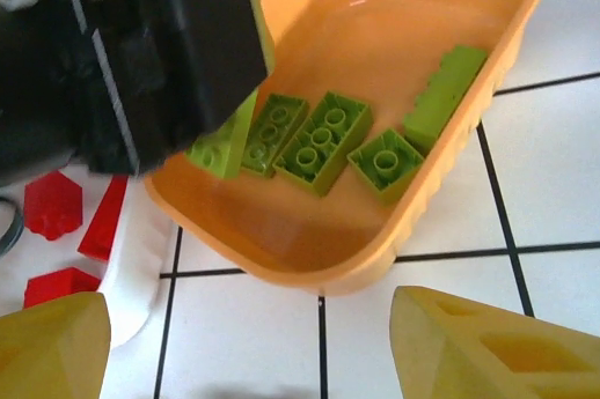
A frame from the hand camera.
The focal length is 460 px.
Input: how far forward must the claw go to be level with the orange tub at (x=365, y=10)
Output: 297 millimeters
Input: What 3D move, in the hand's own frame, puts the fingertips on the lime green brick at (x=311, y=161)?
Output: right 44 millimeters / down 65 millimeters / forward 186 millimeters
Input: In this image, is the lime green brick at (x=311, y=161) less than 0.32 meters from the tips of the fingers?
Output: yes
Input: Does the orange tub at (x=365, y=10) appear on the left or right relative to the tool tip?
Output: right
